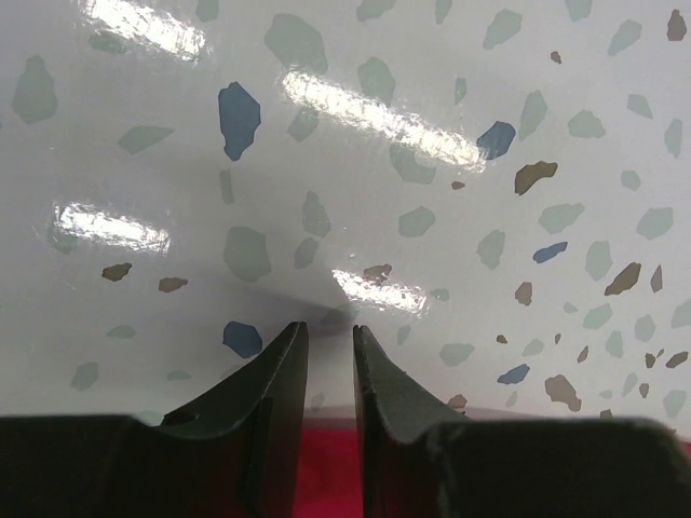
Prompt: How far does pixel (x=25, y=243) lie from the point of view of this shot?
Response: The depth is 12.1 cm.

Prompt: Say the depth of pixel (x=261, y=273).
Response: It's 14.2 cm away.

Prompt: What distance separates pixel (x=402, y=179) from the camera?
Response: 14.5 cm, roughly.

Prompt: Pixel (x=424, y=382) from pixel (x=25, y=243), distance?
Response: Somewhere around 14.8 cm.

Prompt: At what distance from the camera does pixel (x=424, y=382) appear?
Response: The camera is 17.5 cm from pixel (x=424, y=382).

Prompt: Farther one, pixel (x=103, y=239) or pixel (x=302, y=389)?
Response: Pixel (x=302, y=389) sits farther back.

